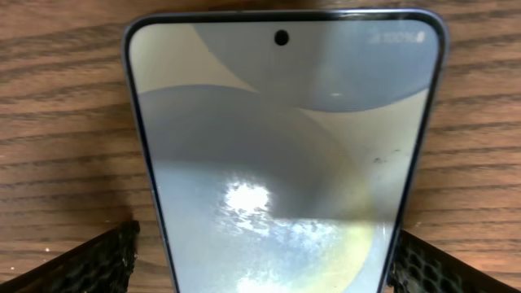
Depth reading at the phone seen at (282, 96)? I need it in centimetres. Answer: roughly 6.8 centimeters
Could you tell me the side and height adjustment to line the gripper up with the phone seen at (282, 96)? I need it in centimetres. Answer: 0.7 centimeters to the right / 5.4 centimeters up
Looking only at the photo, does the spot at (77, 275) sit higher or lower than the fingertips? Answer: lower
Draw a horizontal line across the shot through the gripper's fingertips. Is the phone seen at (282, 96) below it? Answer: no
